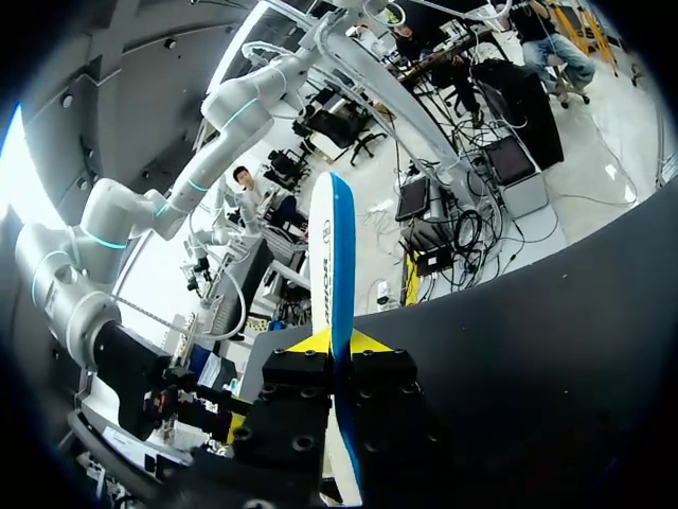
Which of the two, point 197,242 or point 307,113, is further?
point 307,113

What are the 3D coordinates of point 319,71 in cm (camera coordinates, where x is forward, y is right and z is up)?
(73.9, -9.3, 76.5)

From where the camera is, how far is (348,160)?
3539 millimetres

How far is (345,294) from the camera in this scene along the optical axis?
0.097 metres

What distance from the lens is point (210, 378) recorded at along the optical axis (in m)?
1.198

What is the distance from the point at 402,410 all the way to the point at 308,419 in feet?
0.101

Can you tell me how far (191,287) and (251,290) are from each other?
909 millimetres

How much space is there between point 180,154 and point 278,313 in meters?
4.350

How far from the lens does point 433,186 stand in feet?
3.574

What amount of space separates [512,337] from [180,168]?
5.571 metres

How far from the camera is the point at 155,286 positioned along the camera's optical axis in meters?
3.147

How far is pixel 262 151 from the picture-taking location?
16.616ft

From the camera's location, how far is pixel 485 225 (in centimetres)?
92.6

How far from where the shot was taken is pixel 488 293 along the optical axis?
22.2 cm

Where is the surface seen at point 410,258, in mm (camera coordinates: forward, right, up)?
(1250, 400, -51)

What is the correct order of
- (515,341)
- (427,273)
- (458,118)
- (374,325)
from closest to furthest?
(515,341)
(374,325)
(427,273)
(458,118)

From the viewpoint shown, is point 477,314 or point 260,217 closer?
point 477,314
